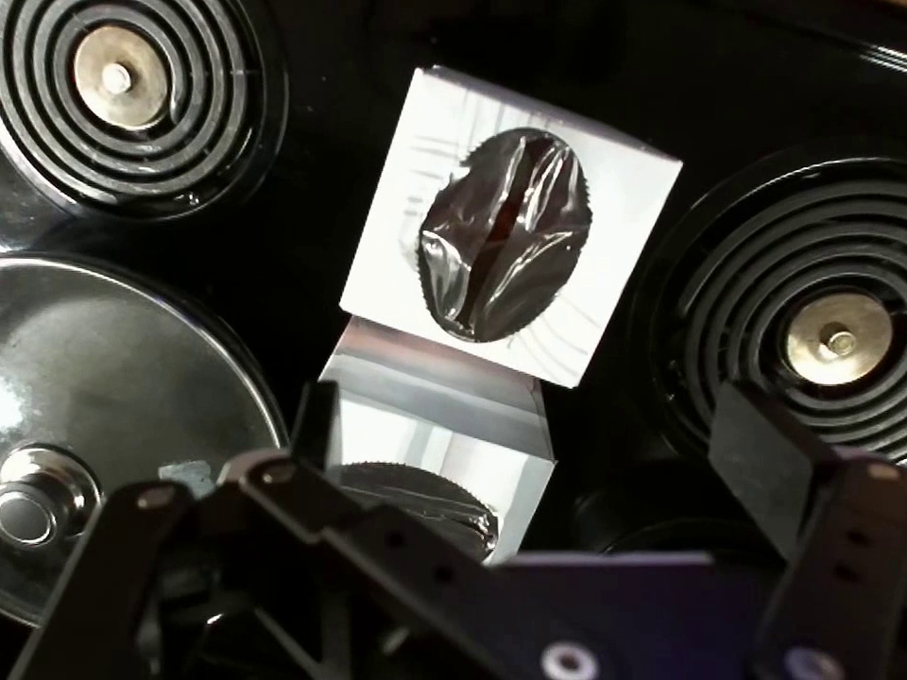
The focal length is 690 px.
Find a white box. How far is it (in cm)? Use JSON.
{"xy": [459, 110], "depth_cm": 26.8}
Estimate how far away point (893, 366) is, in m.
0.415
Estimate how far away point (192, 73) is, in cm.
38.3
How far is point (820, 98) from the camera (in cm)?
37.3
